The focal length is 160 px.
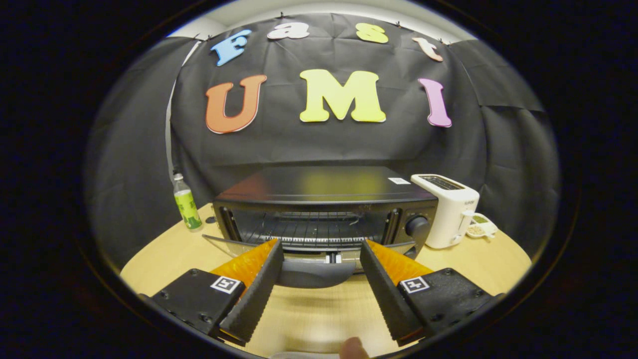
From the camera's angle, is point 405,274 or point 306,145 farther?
point 306,145

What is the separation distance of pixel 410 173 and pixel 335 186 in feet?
1.739

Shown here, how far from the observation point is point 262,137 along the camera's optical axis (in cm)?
56.6

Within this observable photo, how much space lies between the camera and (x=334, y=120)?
1.885 feet

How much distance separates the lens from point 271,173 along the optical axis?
33.3 cm

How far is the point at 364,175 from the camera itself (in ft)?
1.020

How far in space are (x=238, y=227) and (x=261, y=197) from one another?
3.56 inches

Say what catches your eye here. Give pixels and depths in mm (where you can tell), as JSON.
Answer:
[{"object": "counter", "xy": [463, 264]}, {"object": "bottle", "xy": [186, 204]}, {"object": "toaster oven", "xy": [324, 199], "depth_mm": 188}]

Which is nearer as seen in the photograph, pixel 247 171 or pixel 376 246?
pixel 376 246

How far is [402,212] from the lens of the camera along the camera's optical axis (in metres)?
0.179

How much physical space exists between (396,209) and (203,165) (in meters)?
0.745

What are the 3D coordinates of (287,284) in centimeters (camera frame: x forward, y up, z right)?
(12.5, -11.7, -3.6)

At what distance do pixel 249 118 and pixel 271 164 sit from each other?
0.787ft

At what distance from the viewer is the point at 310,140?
583mm

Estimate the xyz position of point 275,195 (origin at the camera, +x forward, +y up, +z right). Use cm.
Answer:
(20.5, -2.0, -6.4)

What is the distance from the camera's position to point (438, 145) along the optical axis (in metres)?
0.598

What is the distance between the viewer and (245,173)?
1.924 feet
